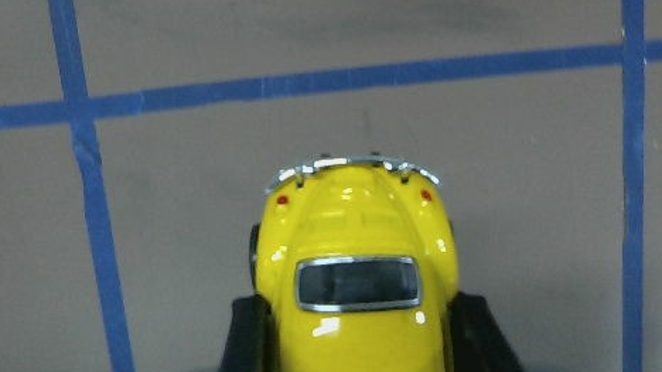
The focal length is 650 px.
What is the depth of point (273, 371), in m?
0.141
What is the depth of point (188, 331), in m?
0.297
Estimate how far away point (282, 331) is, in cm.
14.1
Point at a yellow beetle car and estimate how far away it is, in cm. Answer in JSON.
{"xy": [352, 245], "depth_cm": 14.3}
